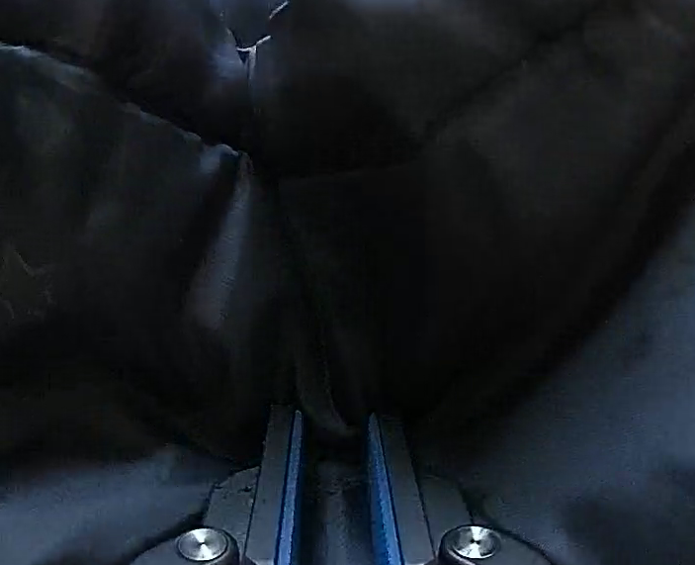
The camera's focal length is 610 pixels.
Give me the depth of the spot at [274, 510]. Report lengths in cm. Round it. 9cm.
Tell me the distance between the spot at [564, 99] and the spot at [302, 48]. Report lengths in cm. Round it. 5cm.
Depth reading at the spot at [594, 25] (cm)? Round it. 10cm.
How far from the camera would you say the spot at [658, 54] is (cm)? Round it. 11cm.
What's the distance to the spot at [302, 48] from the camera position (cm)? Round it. 11cm.
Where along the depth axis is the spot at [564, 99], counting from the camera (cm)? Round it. 11cm.
